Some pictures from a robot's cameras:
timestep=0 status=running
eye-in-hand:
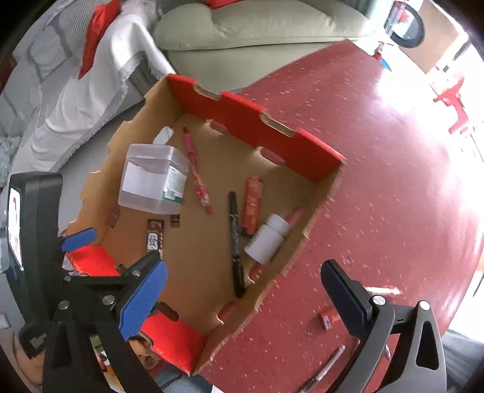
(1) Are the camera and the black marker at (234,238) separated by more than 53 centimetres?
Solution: No
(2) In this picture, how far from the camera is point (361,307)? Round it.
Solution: The distance between the lens and point (361,307) is 6 centimetres.
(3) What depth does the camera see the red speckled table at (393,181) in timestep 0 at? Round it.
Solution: Seen from the camera, the red speckled table at (393,181) in timestep 0 lies at a depth of 23 centimetres.
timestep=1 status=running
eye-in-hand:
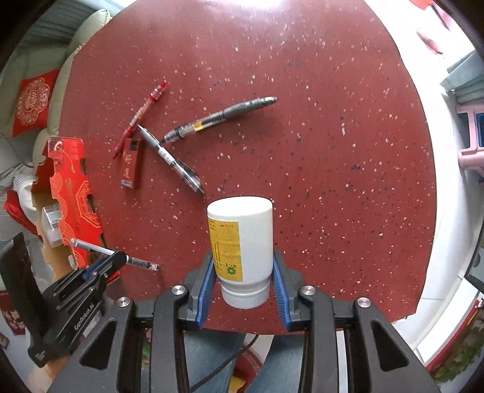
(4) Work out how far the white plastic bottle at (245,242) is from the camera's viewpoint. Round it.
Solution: The depth of the white plastic bottle at (245,242) is 9 centimetres.
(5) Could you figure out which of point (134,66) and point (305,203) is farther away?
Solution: Depth comparison of point (134,66) and point (305,203): the farther is point (134,66).
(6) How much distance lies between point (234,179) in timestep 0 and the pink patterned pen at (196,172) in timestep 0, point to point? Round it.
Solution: Taking depth into account, point (234,179) in timestep 0 and the pink patterned pen at (196,172) in timestep 0 are 5 centimetres apart.
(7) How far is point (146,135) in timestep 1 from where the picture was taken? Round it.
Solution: Point (146,135) in timestep 1 has a depth from the camera of 20 centimetres.
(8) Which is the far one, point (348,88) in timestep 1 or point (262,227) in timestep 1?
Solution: Between point (348,88) in timestep 1 and point (262,227) in timestep 1, the greater distance from the camera belongs to point (348,88) in timestep 1.
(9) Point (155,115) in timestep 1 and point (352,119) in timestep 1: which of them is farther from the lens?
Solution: Between point (155,115) in timestep 1 and point (352,119) in timestep 1, the greater distance from the camera belongs to point (155,115) in timestep 1.
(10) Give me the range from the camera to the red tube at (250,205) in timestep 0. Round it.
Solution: The range from the camera to the red tube at (250,205) in timestep 0 is 23 centimetres.
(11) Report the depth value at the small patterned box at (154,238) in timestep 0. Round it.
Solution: The camera sees the small patterned box at (154,238) in timestep 0 at a depth of 23 centimetres.
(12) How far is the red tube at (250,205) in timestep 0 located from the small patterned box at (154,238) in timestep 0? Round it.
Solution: The segment joining the red tube at (250,205) in timestep 0 and the small patterned box at (154,238) in timestep 0 has a length of 14 centimetres.
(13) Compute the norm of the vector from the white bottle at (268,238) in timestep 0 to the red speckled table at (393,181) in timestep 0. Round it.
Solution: The estimated distance from the red speckled table at (393,181) in timestep 0 to the white bottle at (268,238) in timestep 0 is 23 centimetres.
